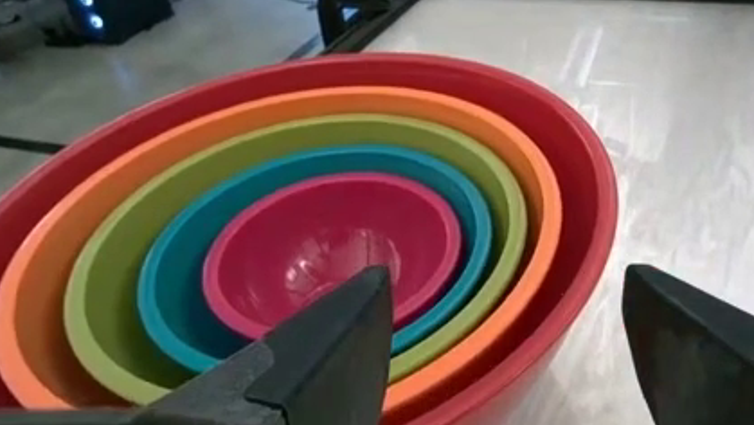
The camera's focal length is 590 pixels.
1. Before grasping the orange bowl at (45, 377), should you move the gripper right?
no
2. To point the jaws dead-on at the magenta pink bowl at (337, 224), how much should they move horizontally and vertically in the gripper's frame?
left by 6.9 cm, down by 6.1 cm
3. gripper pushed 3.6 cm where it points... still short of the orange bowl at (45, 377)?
yes
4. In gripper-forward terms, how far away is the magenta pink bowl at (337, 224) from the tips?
roughly 17.4 cm
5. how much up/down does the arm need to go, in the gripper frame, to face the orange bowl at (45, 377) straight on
down by 6.6 cm
